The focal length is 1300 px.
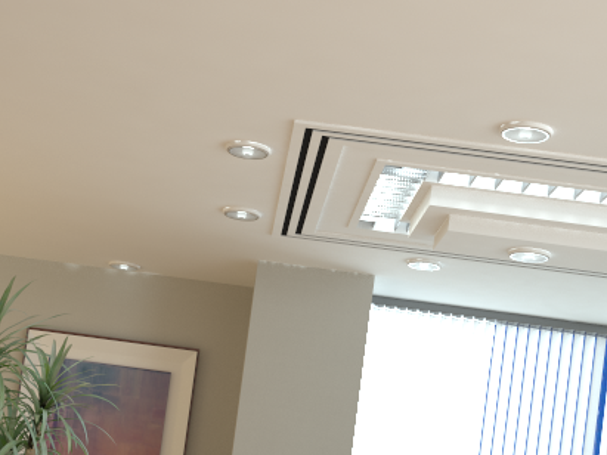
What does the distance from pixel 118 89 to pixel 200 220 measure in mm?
2203

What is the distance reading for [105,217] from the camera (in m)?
8.26

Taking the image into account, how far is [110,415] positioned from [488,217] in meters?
3.76

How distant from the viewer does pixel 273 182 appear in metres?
7.07

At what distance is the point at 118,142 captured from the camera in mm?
6695

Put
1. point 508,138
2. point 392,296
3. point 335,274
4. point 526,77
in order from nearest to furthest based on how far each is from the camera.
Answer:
point 526,77 → point 508,138 → point 335,274 → point 392,296

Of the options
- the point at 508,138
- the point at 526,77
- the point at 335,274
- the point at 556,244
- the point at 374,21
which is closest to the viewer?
the point at 374,21

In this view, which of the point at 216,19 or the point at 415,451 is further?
the point at 415,451

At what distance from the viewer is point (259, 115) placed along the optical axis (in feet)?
19.9

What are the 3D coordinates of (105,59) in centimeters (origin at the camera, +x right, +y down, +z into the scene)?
(-83, -69, 560)

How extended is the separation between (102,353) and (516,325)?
9.98ft

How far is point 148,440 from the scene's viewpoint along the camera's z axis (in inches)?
372

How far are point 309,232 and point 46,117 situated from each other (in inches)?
81.7

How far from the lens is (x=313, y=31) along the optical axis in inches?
200

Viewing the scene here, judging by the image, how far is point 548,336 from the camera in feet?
31.9

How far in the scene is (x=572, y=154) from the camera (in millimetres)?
6111

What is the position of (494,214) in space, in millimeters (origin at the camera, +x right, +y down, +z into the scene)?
(956, -50, 6824)

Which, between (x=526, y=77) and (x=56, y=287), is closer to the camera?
(x=526, y=77)

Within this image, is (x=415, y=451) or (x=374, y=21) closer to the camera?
(x=374, y=21)

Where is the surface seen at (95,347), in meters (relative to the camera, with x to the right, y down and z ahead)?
(-1.54, 0.87, 9.59)

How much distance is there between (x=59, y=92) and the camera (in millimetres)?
6057

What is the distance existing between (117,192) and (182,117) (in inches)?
60.9

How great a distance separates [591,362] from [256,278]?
2.63 meters
